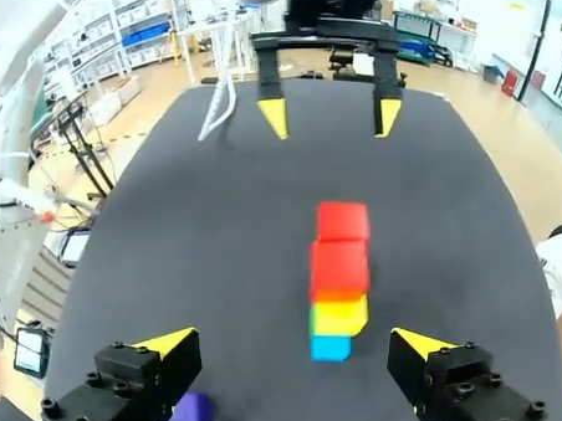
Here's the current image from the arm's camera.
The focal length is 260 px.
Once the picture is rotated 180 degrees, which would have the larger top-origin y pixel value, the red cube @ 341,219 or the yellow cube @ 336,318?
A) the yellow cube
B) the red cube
B) the red cube

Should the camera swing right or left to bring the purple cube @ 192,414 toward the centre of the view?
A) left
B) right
A) left

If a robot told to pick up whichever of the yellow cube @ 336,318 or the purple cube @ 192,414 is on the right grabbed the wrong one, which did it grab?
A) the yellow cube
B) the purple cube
B) the purple cube

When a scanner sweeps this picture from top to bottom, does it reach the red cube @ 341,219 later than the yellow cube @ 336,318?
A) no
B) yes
A) no

